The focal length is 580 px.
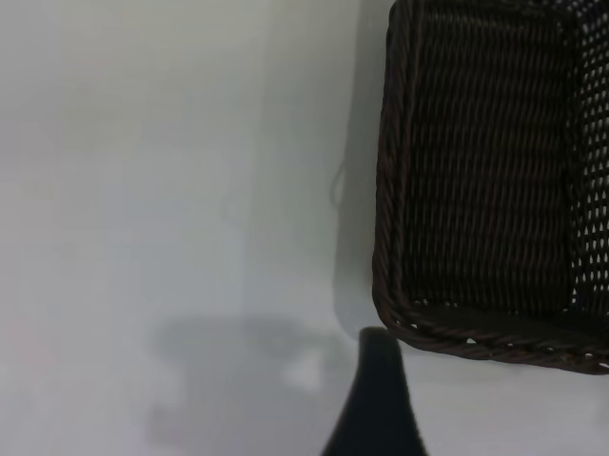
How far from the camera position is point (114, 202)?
415 millimetres

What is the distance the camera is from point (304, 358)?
1.321ft

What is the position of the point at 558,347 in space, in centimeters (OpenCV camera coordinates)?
(13.5, 6.2, 32.1)

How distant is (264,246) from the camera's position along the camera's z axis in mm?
419

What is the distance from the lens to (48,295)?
1.293 ft

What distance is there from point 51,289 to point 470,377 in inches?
11.57

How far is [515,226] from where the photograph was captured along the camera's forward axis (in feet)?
1.387

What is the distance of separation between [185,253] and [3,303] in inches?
4.77

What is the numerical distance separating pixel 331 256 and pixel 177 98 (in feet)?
0.543

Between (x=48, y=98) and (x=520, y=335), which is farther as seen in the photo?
(x=48, y=98)

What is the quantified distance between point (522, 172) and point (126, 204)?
28.8 cm

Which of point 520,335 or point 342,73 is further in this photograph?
point 342,73

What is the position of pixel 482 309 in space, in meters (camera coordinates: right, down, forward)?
(0.119, 0.052, 0.406)

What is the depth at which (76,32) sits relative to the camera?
0.442 meters

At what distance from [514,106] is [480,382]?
20.5 cm

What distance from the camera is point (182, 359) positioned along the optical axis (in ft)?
1.294

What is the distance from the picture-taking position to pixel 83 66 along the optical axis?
0.436 metres

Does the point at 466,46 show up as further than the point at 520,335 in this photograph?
Yes

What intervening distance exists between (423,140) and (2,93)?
0.308m

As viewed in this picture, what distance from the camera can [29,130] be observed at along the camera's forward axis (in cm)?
41.9

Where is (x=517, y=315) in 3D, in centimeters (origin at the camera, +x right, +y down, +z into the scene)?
(14.3, 5.6, 40.6)
